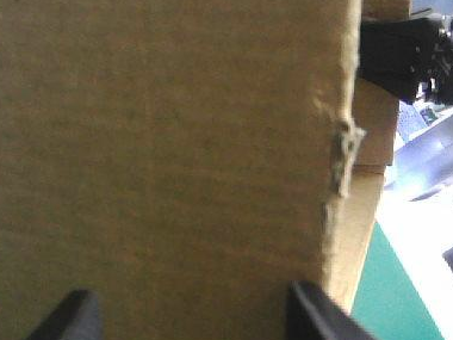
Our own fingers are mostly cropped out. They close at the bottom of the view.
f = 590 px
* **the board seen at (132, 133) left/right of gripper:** Left.
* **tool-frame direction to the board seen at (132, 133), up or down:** Up.
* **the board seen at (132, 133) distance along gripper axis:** 1.4 centimetres.
